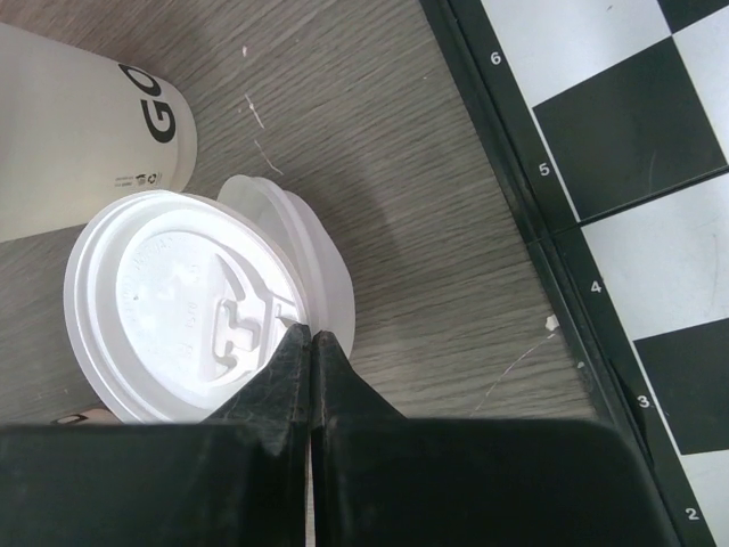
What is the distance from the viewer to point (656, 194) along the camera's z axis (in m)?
0.138

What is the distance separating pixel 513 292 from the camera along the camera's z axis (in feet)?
0.586

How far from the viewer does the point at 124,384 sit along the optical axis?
17.4 centimetres

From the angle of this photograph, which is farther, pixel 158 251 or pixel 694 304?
pixel 158 251

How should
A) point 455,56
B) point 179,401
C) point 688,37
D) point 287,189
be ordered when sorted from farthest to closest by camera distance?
point 287,189
point 179,401
point 455,56
point 688,37

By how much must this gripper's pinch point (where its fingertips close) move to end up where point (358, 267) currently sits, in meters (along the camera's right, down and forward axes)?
(0.013, -0.022, 0.054)

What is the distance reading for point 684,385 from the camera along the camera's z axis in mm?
143

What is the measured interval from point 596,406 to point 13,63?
22.0 centimetres

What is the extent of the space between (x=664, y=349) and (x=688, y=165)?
50 millimetres

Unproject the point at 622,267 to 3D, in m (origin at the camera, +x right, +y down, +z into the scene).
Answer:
(0.072, -0.002, 0.144)

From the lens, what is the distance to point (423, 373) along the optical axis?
0.652 feet

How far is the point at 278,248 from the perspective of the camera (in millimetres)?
146

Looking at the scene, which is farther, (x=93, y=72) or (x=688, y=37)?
(x=93, y=72)

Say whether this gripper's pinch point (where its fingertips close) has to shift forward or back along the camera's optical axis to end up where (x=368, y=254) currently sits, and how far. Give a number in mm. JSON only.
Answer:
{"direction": "forward", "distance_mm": 51}

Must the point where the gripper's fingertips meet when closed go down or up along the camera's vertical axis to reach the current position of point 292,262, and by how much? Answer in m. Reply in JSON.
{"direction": "up", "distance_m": 0.023}

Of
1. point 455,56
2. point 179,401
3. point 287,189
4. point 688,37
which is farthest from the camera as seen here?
point 287,189

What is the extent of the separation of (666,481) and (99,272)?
19.2 centimetres

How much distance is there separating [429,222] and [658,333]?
80 millimetres

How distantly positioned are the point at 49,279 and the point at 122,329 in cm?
16.4

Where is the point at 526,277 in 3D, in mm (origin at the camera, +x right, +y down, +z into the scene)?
(55, 1, 176)

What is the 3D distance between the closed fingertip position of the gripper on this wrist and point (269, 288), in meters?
0.020

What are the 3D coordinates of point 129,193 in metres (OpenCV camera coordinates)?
(-0.097, -0.033, 0.196)

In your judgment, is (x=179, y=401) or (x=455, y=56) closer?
(x=455, y=56)

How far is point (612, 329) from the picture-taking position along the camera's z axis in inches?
5.85

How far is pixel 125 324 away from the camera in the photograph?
17.5 cm

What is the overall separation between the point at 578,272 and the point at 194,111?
17.6 centimetres

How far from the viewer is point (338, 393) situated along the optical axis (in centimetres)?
9.2
